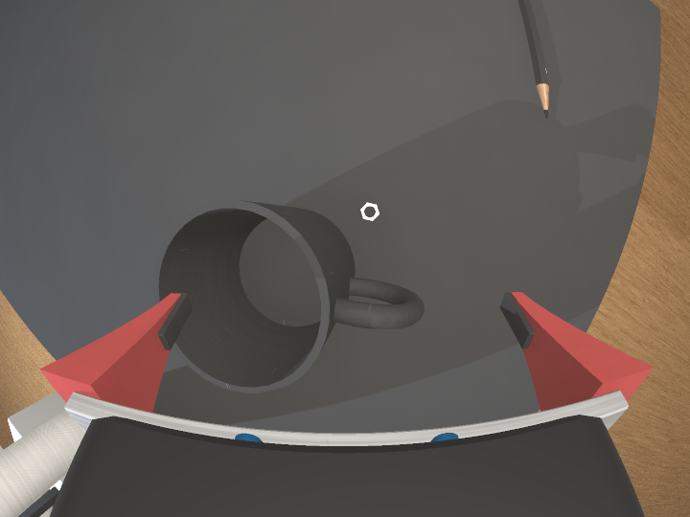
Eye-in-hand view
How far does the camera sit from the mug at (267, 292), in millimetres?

roughly 194 millimetres

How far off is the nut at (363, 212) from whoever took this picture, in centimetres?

roughly 17.9 centimetres

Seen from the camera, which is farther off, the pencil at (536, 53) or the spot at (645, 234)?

the spot at (645, 234)

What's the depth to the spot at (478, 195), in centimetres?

roughly 17.4 centimetres

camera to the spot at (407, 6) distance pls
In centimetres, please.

roughly 16.3 centimetres

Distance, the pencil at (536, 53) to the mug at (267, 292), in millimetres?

roughly 232 millimetres

